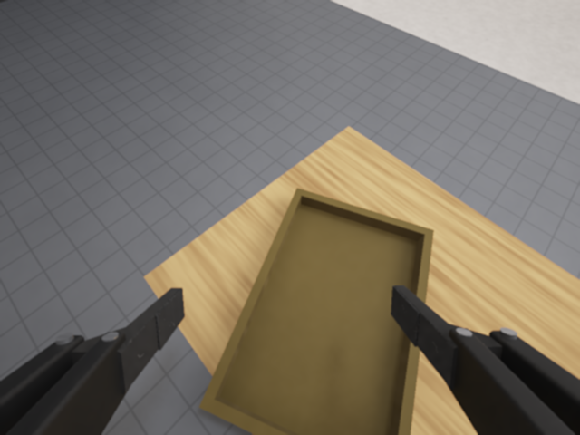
<question>How far must I translate sideways so my jaws align with point [136, 430]?
A) right by 9.5cm
B) left by 9.5cm</question>
<answer>B</answer>
<question>How far is the tray near [325, 327] from my fingertips?
A) 41.5cm
B) 23.5cm
C) 7.5cm
D) 13.3cm</question>
<answer>C</answer>
<question>Would the jaws have to travel up or down in the wrist-cam image to be aimed directly at point [136, 430]?
A) down
B) up</question>
<answer>A</answer>
<question>How long is a straight line from the fingertips to point [453, 189]?
A) 11.4cm
B) 21.7cm
C) 6.0cm</question>
<answer>B</answer>
